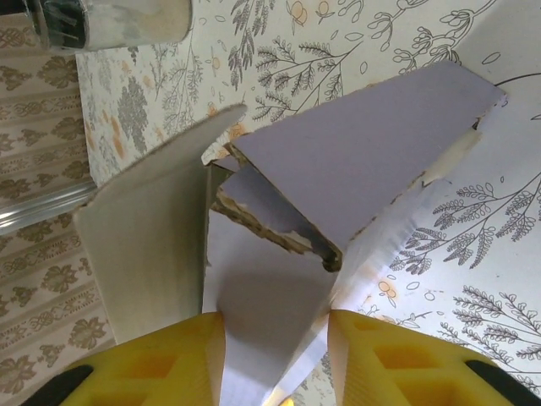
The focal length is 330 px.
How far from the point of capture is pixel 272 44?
22.2cm

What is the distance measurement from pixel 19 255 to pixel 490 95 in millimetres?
910

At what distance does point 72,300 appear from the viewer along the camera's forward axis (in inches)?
28.62

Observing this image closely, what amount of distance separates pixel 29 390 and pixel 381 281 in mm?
736

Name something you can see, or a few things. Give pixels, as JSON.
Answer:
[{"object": "glass", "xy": [110, 17]}]

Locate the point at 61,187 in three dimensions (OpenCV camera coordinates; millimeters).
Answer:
(-522, -38, 807)

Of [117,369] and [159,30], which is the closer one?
[117,369]

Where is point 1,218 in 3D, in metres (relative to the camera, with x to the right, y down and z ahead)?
(-0.615, 0.036, 0.738)

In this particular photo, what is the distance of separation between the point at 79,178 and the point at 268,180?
89.7 cm

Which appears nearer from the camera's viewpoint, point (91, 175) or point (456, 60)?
point (456, 60)

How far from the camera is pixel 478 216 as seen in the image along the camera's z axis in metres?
0.165

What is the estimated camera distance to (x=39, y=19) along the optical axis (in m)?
0.219

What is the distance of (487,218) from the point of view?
0.532ft

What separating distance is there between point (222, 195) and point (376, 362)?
45mm

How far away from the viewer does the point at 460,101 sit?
0.120 m

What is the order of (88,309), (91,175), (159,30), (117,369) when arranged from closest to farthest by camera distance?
(117,369) < (159,30) < (88,309) < (91,175)

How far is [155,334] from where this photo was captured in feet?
0.252

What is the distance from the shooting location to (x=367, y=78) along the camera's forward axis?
0.594 ft
